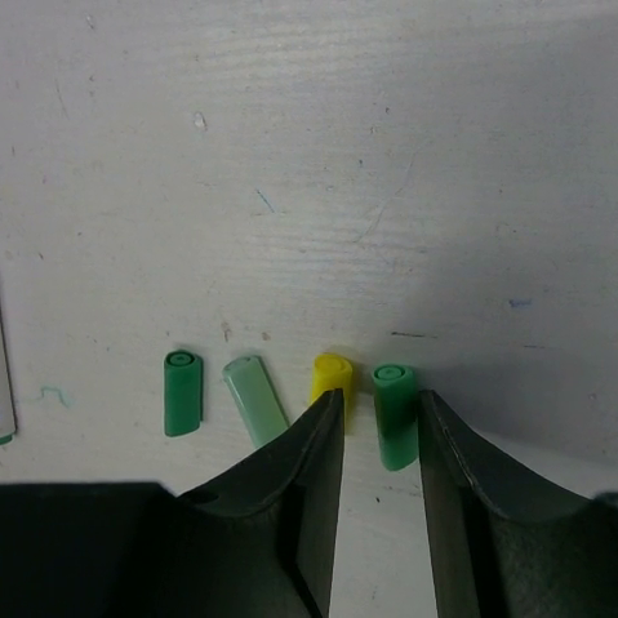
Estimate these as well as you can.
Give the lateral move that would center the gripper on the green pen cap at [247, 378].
Left: 43 mm.
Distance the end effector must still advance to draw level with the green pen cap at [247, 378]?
~8 mm.
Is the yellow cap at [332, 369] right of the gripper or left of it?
Left.
